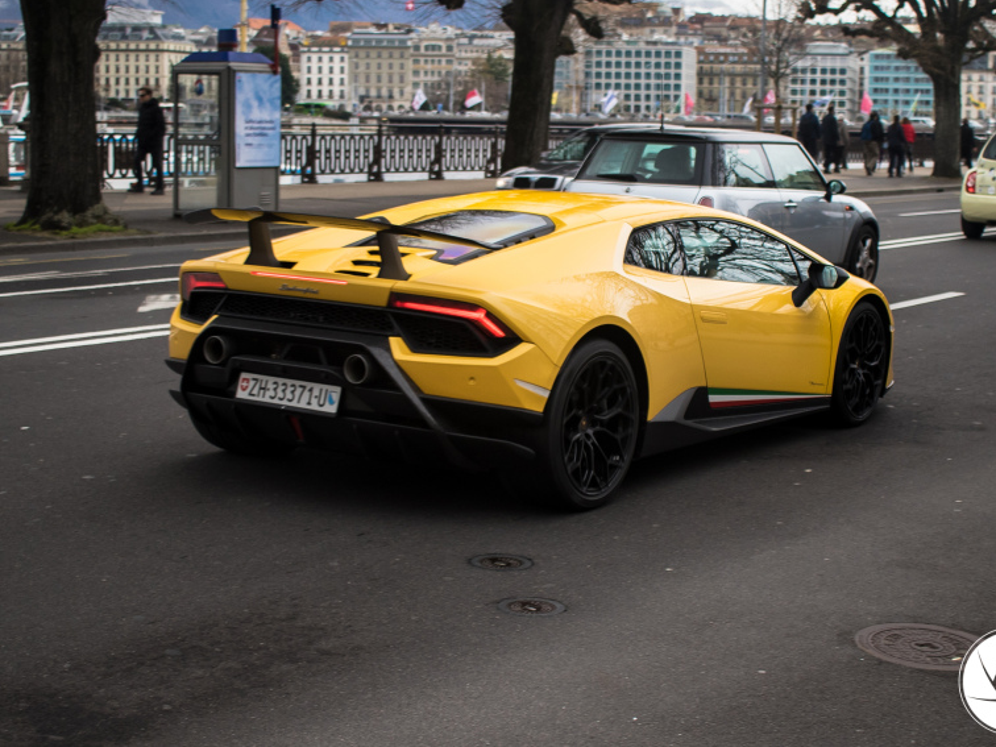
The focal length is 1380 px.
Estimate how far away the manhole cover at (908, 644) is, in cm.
425.4
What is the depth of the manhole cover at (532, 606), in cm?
448.0
